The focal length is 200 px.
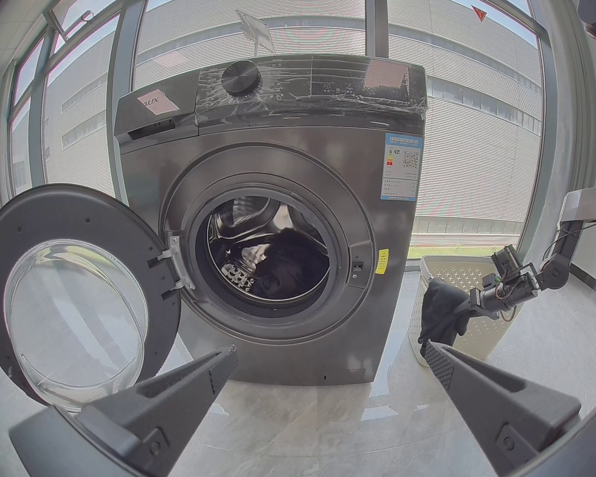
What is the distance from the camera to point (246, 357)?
51.8 cm

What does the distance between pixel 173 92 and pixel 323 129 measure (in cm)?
27.3

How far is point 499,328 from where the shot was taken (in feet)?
1.40

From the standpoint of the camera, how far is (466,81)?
29.34 inches

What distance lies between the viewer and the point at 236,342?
49.3 cm

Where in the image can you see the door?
[72,298]

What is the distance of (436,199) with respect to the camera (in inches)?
41.02

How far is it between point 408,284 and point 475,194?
0.77m

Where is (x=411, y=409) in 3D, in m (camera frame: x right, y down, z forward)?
(0.327, 0.526, 0.426)

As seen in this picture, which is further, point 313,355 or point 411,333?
point 411,333

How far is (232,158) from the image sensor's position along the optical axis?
32.4 centimetres

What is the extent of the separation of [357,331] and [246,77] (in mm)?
544

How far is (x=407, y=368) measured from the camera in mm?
567

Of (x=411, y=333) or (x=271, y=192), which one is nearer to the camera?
(x=271, y=192)

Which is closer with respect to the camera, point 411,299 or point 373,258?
point 373,258

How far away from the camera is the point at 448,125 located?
86.8 centimetres

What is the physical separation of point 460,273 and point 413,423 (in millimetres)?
567

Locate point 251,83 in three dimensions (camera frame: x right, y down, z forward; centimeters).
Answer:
(-7.4, -22.9, 25.5)
